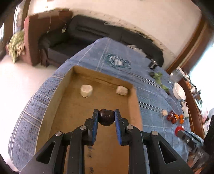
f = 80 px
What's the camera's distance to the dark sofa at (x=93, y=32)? About 42.9 in.
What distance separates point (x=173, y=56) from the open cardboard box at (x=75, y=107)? About 77.0 in.
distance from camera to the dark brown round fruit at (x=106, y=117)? About 4.3 in.
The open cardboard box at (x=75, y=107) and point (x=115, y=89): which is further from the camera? Point (x=115, y=89).
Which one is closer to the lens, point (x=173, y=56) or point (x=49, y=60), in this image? Point (x=49, y=60).
